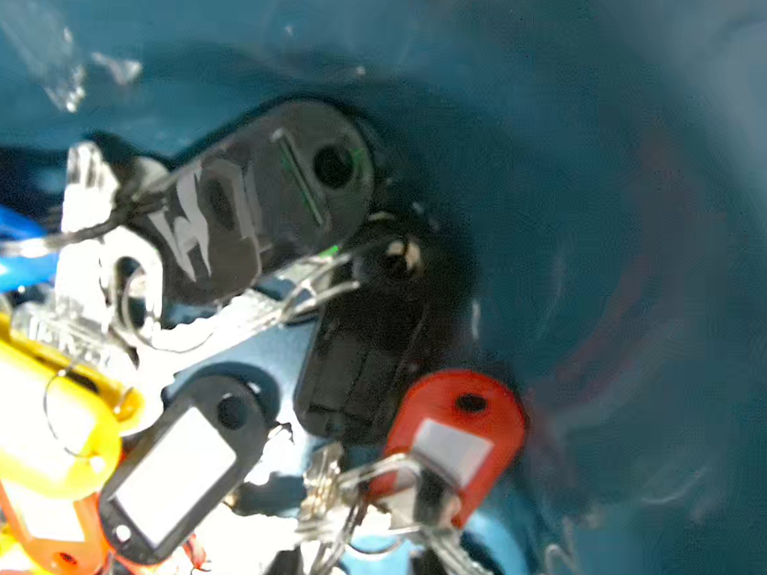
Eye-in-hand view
Which should a helper touch first if told to work through the objects from right to left in this photo, the red tag seen at x=460, y=418 or the black-fob key seen at x=195, y=454?
Answer:
the red tag
Which sits closer to the frame's left border: the black-fob key seen at x=195, y=454 or the red tag seen at x=460, y=418?
Answer:
the black-fob key
